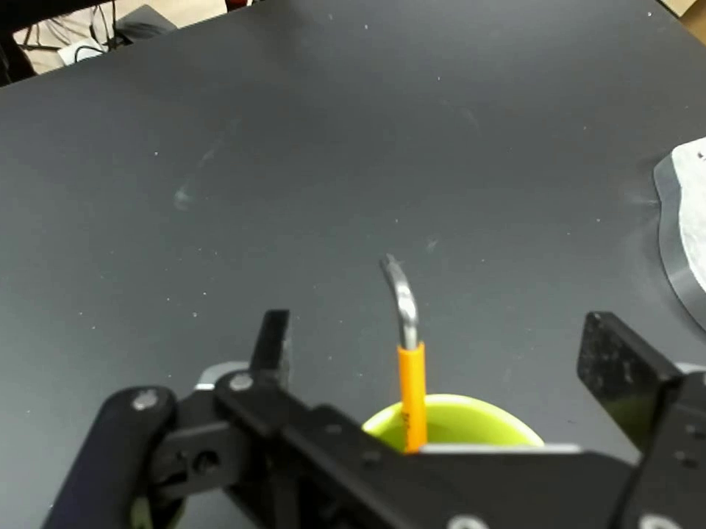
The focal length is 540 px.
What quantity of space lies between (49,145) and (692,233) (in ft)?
1.274

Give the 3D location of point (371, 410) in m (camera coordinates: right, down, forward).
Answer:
(0.009, 0.075, 0.275)

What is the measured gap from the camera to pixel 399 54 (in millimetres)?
390

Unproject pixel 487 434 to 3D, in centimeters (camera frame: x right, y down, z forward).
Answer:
(4.7, 6.0, 19.0)

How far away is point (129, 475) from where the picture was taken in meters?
0.086

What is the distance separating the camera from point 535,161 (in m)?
0.368

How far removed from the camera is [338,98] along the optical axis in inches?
14.26

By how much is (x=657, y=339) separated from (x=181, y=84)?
332 mm

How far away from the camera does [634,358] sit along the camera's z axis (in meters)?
0.135

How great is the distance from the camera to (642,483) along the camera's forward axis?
7.8 centimetres

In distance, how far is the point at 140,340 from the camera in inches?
10.61

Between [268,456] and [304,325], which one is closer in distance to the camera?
[268,456]

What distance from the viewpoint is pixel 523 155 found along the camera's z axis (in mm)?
368

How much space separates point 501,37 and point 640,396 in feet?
1.163

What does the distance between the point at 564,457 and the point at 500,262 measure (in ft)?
0.785

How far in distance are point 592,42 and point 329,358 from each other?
0.337 metres

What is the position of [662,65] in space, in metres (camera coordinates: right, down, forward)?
(0.245, -0.157, 0.434)

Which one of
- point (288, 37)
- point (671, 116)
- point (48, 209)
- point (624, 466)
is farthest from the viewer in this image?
point (671, 116)

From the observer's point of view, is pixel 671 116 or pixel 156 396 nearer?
pixel 156 396

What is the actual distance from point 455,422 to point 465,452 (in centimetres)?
9.8

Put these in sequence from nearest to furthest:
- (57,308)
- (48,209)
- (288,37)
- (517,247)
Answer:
(57,308) < (48,209) < (517,247) < (288,37)

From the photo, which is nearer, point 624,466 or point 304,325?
point 624,466

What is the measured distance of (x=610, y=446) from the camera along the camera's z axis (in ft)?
0.948
